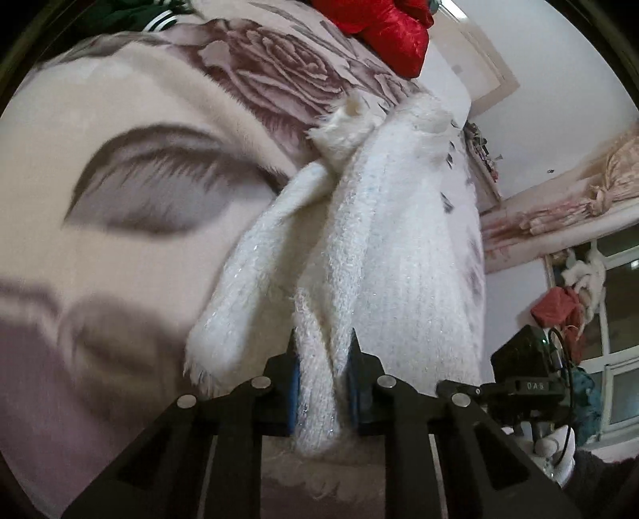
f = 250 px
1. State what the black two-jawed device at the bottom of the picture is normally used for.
It is a gripper, used for grasping and moving objects.
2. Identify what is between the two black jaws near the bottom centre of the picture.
It is a fuzzy white piece of fabric, bunched up between the jaws.
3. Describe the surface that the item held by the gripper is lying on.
It is lying on a soft cream and mauve blanket with a pattern of roses and leaves.
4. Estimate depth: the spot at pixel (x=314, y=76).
34.6cm
